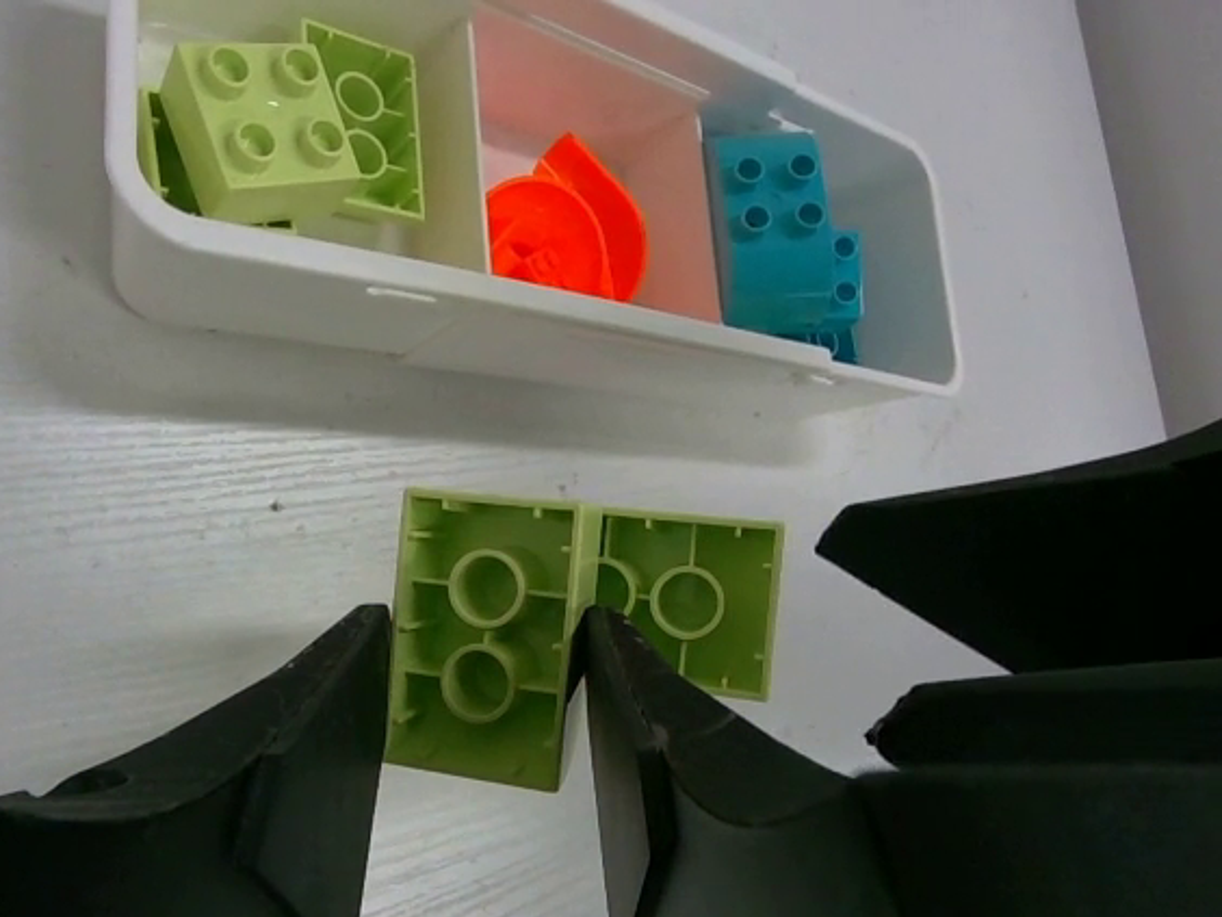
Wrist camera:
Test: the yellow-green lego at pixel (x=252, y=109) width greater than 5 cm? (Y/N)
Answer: N
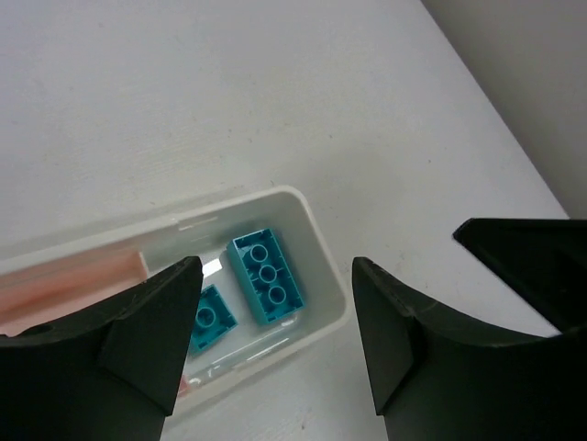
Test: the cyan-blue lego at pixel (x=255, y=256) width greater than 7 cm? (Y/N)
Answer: N
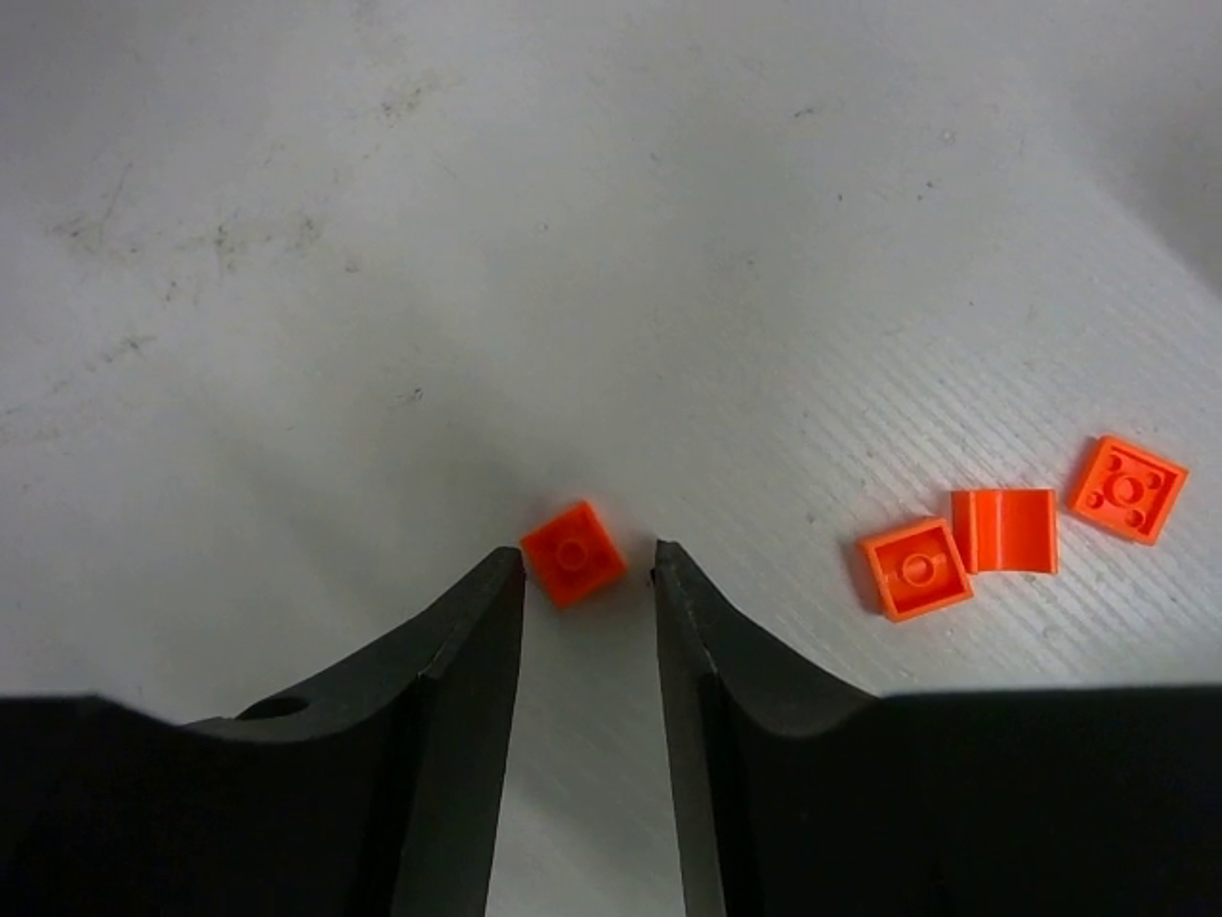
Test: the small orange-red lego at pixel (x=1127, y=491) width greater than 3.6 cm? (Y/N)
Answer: N
